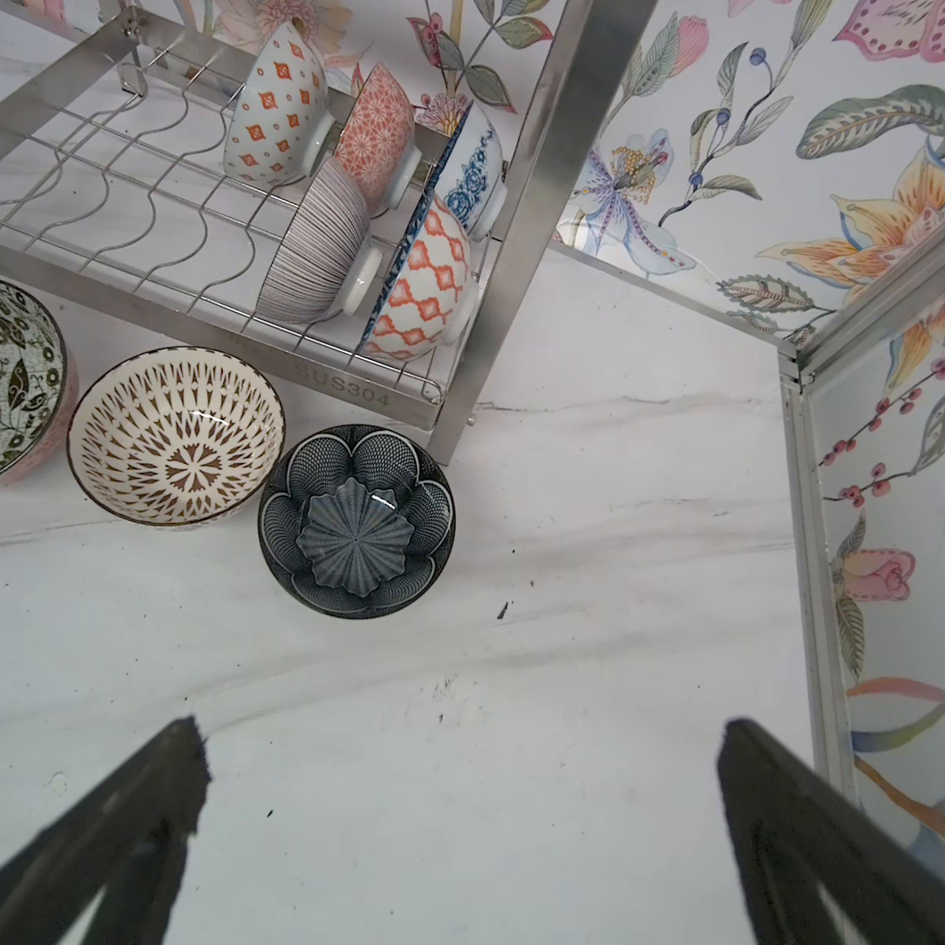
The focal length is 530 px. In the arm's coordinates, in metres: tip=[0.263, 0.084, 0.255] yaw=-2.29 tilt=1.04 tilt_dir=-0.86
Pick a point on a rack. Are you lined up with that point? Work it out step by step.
Rack: pixel (345, 391)
Going straight down, the gripper lands at: (349, 781)
Error right in the image ≈ -0.029 m
Error up in the image ≈ 0.210 m
Image right, in the arm's axes = (cos(yaw), sin(yaw)) = (cos(-2.29), sin(-2.29)) = (-0.659, -0.752)
Image up, in the arm's axes = (-sin(yaw), cos(yaw)) = (0.752, -0.659)
Move = error right · image right + error up · image up = -0.029 · (-0.659, -0.752) + 0.210 · (0.752, -0.659) = (0.177, -0.117) m
Target = tip + move = (0.263, 0.084) + (0.177, -0.117) = (0.440, -0.033) m
Distance to move = √(0.177² + (-0.117)²) = 0.212 m
Lined up (within 0.02 m)? 0.212 ≥ 0.02, so no
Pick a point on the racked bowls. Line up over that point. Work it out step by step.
Racked bowls: pixel (313, 246)
Going straight down, the gripper lands at: (349, 781)
Error right in the image ≈ -0.057 m
Error up in the image ≈ 0.262 m
Image right, in the arm's axes = (cos(yaw), sin(yaw)) = (cos(-2.29), sin(-2.29)) = (-0.659, -0.752)
Image up, in the arm's axes = (-sin(yaw), cos(yaw)) = (0.752, -0.659)
Move = error right · image right + error up · image up = -0.057 · (-0.659, -0.752) + 0.262 · (0.752, -0.659) = (0.235, -0.130) m
Target = tip + move = (0.263, 0.084) + (0.235, -0.130) = (0.498, -0.046) m
Distance to move = √(0.235² + (-0.130)²) = 0.269 m
Lined up before moving (within 0.02 m)? 0.269 ≥ 0.02, so no
